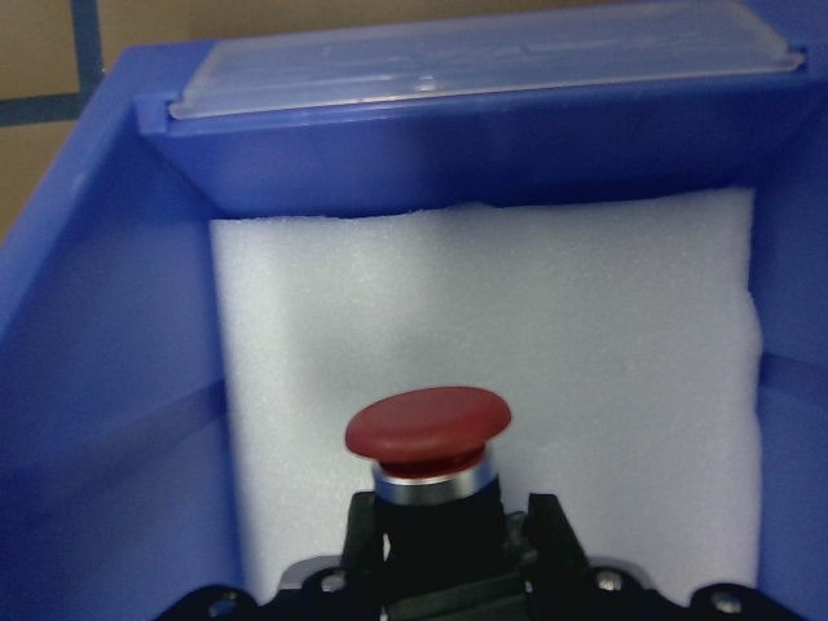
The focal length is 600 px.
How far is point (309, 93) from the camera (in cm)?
15.5
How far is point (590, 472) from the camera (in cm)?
19.5
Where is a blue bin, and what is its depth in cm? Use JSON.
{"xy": [119, 518], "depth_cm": 14.1}
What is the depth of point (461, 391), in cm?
16.0
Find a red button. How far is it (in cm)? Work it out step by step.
Position in the image: (430, 432)
Endpoints: (346, 442), (509, 422)
Apparent span = sqrt((509 - 346)^2 + (442 - 422)^2) = 164 px
True span ≈ 4.1 cm
Distance = focal length * true span / apparent span = 600 * 4.1 / 164 = 15.0 cm
